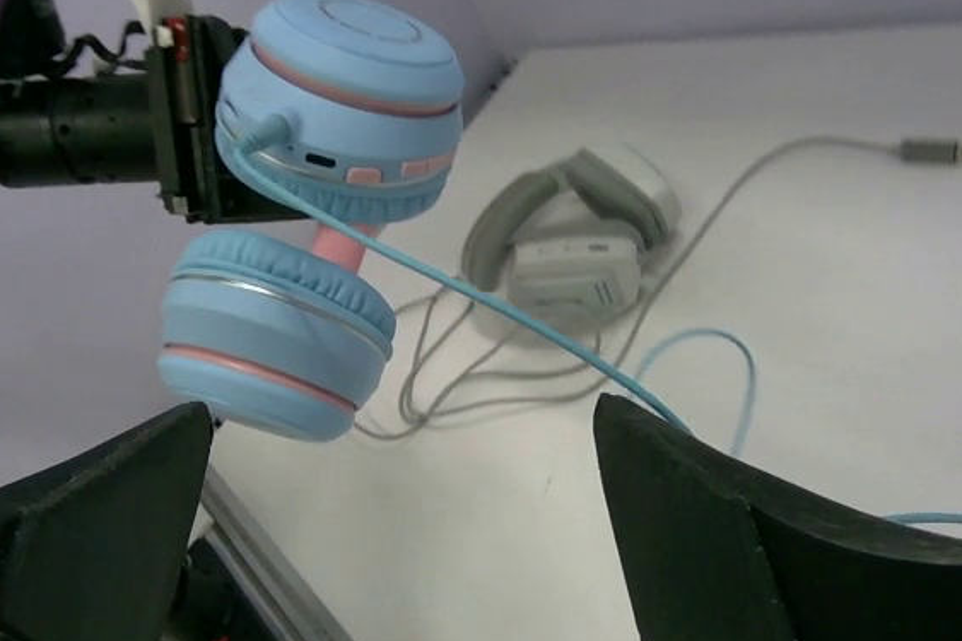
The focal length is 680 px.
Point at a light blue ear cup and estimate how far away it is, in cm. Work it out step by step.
Position in the image: (279, 335)
Edge pixels: (166, 293), (376, 383)
Size in the image = √((376 - 166)² + (383 - 293)²) = 228 px
Physical size ≈ 7.5 cm
Depth = focal length × physical size / size in the image = 680 × 7.5 / 228 = 22.4 cm
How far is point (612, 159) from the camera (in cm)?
55.9
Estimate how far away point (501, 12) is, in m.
0.928
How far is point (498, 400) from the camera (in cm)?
59.2
